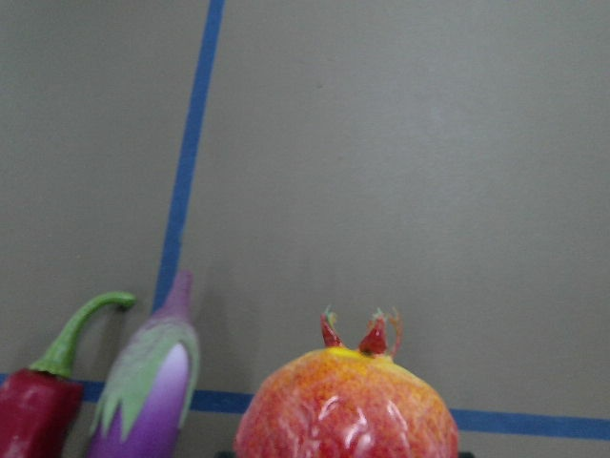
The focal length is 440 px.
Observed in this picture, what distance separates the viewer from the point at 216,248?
241mm

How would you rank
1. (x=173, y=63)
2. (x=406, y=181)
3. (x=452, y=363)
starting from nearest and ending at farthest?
(x=452, y=363), (x=406, y=181), (x=173, y=63)

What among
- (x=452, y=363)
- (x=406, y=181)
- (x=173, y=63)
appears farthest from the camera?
(x=173, y=63)

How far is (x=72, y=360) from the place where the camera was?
0.686 feet

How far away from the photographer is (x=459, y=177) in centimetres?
25.5

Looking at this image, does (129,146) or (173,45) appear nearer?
(129,146)

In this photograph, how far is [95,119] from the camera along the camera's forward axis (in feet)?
0.868

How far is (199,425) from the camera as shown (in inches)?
8.38

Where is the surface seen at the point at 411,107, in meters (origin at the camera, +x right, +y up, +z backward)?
(0.065, 0.073, -0.269)

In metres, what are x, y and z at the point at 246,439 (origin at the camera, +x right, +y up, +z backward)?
(-0.019, -0.070, -0.145)

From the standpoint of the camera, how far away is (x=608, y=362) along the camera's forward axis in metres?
0.226

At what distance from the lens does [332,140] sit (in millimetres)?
262

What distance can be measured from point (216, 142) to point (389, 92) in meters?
0.110

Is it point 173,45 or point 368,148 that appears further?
point 173,45

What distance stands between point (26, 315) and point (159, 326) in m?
0.087

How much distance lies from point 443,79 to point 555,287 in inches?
5.49

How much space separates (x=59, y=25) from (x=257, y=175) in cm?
17.0

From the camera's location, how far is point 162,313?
0.206 metres

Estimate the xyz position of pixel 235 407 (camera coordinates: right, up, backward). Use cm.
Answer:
(-3.4, -8.9, -21.6)

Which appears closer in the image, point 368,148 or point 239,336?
point 239,336

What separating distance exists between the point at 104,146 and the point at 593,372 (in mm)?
295

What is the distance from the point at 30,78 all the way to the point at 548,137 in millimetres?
320

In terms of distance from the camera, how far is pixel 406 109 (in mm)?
268
